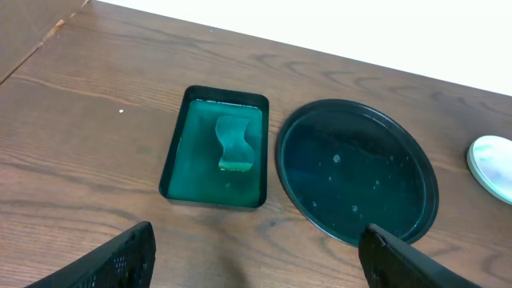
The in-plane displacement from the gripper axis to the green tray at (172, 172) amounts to 16.2 centimetres left and 19.4 centimetres down.
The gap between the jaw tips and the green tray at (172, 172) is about 43.1 centimetres.
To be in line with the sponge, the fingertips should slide 4.6 centimetres left.
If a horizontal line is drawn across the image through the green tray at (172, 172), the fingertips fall below it.
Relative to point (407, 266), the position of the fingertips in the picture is higher.
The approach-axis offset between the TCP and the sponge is 39.8 centimetres.
